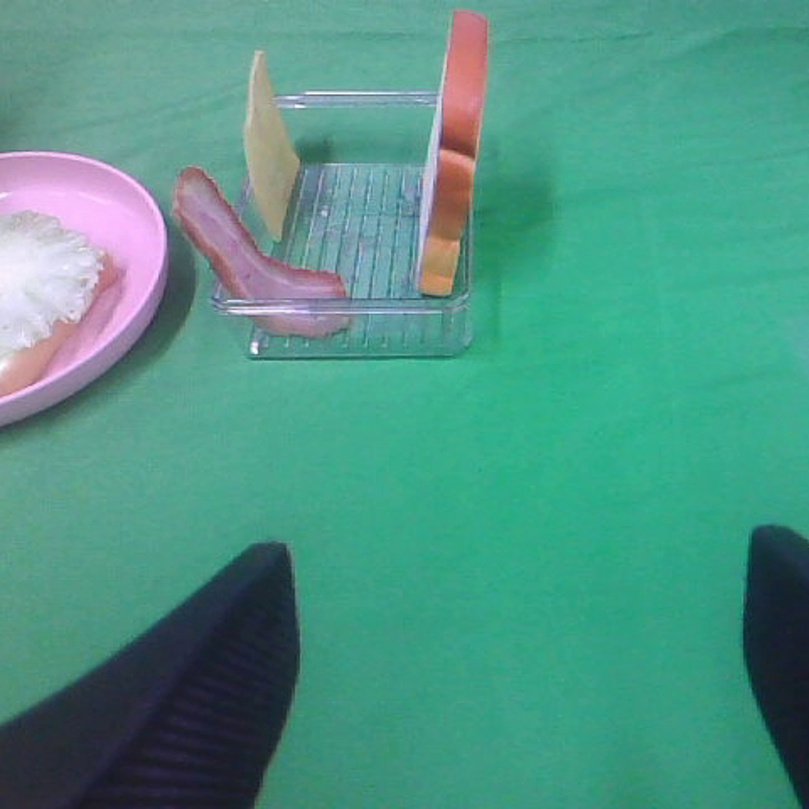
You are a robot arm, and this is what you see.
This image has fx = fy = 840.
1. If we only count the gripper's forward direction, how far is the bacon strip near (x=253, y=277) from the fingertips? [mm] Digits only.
338
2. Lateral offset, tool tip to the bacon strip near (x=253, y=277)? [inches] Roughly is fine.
left: 5
